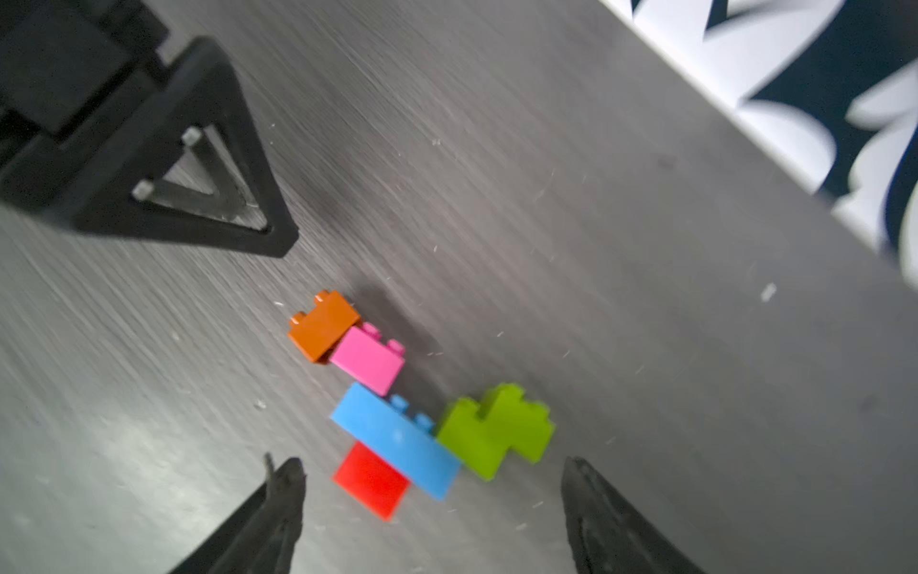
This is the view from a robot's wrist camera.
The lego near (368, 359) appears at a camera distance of 158 millimetres.
